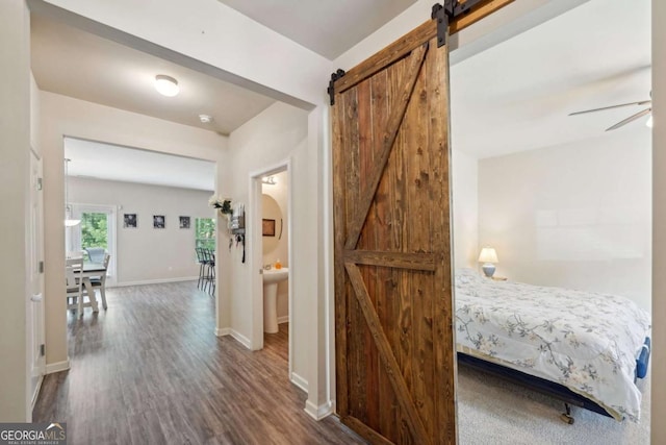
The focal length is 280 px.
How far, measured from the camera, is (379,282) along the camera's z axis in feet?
6.21

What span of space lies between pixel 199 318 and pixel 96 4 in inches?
173

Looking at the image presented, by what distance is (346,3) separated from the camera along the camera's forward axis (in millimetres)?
1768

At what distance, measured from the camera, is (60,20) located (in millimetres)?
1390

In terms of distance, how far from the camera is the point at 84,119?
10.0ft

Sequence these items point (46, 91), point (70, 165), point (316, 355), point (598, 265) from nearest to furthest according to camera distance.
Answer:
point (316, 355) → point (46, 91) → point (598, 265) → point (70, 165)

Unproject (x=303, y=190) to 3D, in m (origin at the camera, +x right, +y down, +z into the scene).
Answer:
(-0.28, -0.31, 2.72)

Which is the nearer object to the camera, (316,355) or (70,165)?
(316,355)

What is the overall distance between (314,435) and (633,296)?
4.39 m

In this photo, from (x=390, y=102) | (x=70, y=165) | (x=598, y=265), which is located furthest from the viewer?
(x=70, y=165)

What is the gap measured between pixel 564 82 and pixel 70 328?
6.87 metres

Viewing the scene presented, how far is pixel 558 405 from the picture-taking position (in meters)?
2.27

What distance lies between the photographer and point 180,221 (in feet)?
28.2

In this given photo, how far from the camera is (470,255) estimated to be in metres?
5.12

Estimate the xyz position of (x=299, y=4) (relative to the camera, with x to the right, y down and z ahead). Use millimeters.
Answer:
(-213, -1368, 1782)

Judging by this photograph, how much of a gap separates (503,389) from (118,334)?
4764 millimetres

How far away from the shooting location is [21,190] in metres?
1.20

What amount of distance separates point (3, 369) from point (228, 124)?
10.4ft

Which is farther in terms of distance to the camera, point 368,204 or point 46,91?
point 46,91

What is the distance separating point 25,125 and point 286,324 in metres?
3.79

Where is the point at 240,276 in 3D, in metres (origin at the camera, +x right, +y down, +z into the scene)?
(-1.22, 0.72, 3.75)

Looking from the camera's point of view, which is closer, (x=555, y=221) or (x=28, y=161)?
(x=28, y=161)

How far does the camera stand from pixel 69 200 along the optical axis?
7062mm
